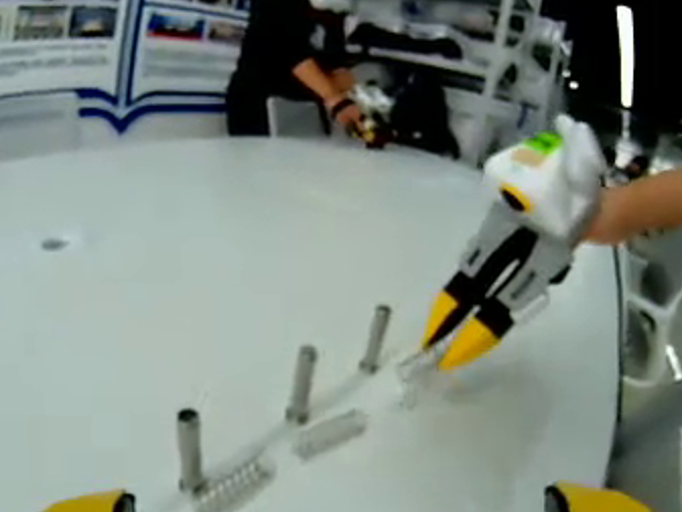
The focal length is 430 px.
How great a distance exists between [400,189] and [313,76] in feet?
2.400

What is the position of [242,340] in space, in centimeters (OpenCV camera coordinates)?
(-8.3, 7.1, 35.2)

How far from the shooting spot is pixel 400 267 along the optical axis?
56.9 cm

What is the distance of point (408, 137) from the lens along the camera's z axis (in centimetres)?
238.0

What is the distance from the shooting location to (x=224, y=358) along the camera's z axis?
326 mm

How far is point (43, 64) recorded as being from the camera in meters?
1.575

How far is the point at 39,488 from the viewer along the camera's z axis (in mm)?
174

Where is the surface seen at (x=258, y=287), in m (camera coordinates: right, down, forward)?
(-0.086, 0.032, 0.445)

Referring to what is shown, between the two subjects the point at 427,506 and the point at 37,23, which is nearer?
the point at 427,506

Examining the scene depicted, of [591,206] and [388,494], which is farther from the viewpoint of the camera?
[591,206]

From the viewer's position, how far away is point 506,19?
6.304 feet

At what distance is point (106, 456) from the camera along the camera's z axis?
0.211 m

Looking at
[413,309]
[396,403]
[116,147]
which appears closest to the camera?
[396,403]

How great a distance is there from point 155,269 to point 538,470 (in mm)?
416

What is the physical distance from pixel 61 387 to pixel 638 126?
5271 millimetres

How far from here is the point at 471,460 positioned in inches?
10.59

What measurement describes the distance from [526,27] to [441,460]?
116.94 inches

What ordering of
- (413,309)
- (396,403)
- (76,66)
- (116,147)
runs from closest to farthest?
(396,403) < (413,309) < (116,147) < (76,66)

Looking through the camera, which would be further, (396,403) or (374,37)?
(374,37)

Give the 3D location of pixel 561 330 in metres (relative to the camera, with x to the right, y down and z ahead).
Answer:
(0.278, 0.088, 0.486)

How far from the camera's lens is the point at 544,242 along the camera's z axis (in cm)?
29.6

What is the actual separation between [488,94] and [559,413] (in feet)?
6.992

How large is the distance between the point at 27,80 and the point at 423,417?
7.297 ft
